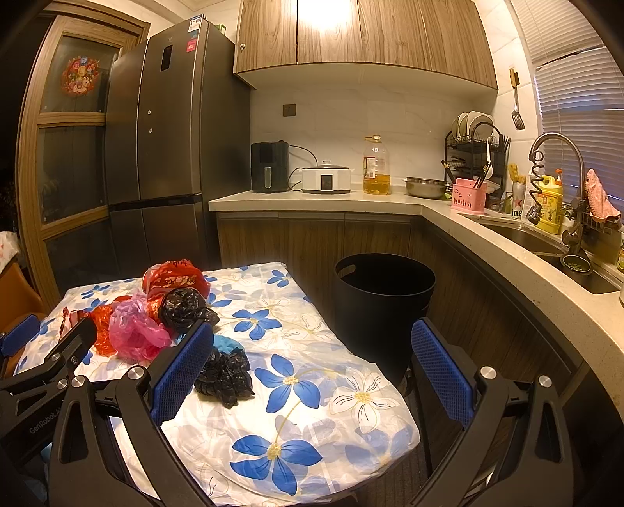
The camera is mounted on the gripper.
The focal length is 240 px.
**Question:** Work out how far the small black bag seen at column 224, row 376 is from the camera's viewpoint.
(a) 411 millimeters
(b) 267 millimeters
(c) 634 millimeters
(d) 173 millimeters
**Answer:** b

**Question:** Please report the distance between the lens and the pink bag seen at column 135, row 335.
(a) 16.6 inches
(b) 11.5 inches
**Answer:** b

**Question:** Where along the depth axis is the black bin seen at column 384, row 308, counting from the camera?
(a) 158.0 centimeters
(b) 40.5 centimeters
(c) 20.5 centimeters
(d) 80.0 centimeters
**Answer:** b

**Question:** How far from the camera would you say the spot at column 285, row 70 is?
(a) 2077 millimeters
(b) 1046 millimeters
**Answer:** b

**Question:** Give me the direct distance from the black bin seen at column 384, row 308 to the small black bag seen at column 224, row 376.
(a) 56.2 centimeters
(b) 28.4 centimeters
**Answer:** b

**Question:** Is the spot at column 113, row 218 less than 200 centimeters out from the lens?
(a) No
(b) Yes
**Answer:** b

